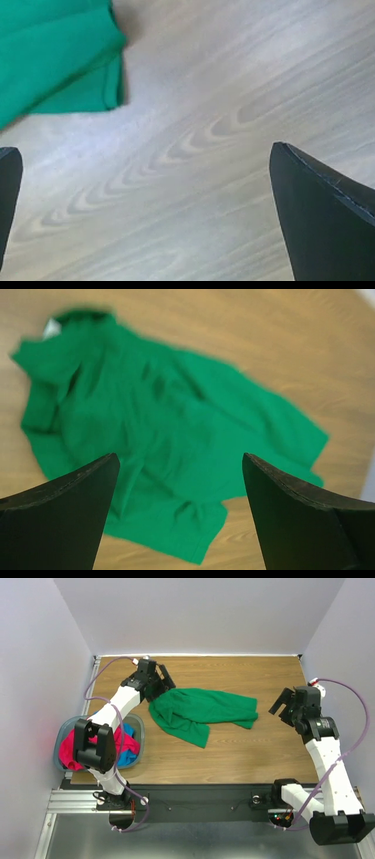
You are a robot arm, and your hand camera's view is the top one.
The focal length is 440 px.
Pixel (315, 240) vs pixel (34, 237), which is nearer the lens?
Pixel (315, 240).
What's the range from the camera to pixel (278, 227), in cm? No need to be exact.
Approx. 36 centimeters.
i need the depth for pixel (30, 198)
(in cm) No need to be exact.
Approx. 40 centimeters.
